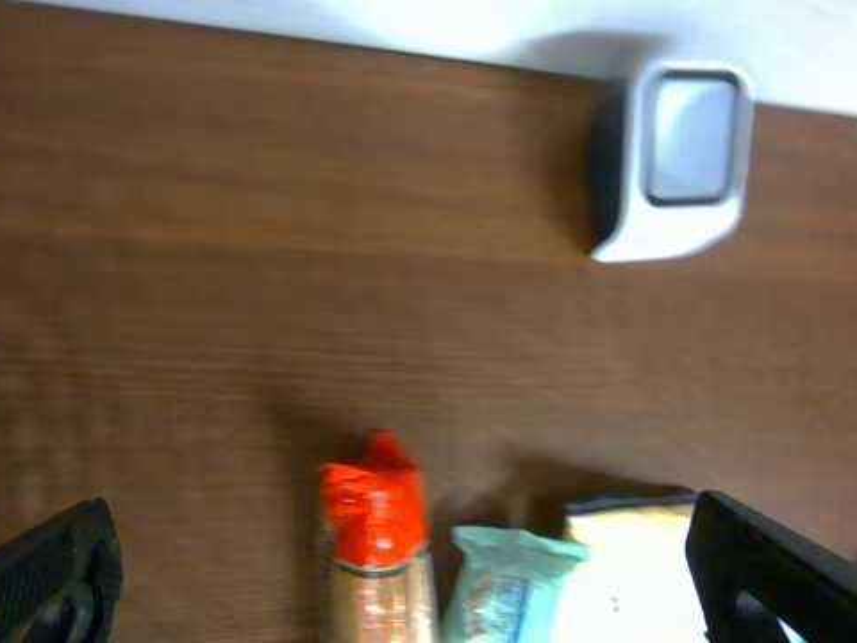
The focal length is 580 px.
### Determine how far the end effector tips are from the packet located at (x=518, y=563). Answer in mm. Just the number.
299

